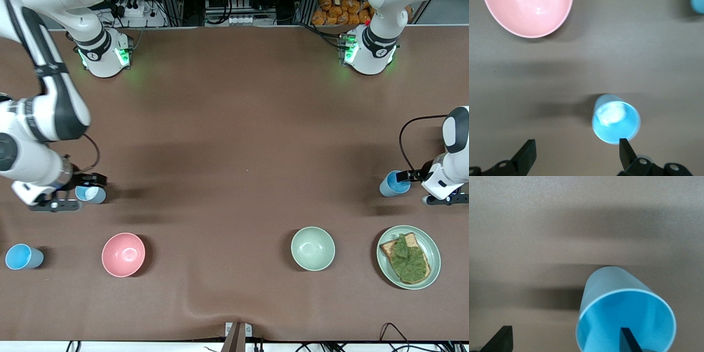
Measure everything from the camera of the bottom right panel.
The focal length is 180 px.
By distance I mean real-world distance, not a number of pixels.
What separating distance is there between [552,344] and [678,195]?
23.2cm

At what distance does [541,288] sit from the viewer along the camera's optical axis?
21.4 cm

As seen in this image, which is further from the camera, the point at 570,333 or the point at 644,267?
the point at 570,333

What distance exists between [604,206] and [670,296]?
13.5 cm

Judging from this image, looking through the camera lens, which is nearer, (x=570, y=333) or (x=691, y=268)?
(x=691, y=268)

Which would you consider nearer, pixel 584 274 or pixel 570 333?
pixel 584 274

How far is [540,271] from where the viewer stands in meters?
0.208

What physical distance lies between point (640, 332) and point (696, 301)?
0.321ft

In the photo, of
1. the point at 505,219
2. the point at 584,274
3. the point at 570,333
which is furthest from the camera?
the point at 570,333

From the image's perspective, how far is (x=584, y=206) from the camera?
0.617 ft

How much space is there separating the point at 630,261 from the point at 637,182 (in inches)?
3.19

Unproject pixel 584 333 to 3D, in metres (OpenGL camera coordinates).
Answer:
(-0.002, -0.062, -0.160)

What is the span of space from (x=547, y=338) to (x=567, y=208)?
0.168m

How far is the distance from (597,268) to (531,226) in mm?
86

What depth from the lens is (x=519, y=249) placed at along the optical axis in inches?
7.81

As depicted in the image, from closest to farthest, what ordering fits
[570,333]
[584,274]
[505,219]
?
[505,219] < [584,274] < [570,333]

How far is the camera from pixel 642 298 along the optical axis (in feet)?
0.653

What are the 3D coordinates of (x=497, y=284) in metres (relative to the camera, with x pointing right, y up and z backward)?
(-0.105, -0.024, -0.210)

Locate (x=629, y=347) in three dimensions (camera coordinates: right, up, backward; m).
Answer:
(0.028, -0.056, -0.121)

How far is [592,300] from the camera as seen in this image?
0.437ft

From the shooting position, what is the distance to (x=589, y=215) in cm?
19.1

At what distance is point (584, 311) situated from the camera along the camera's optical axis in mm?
133

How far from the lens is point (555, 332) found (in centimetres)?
23.4
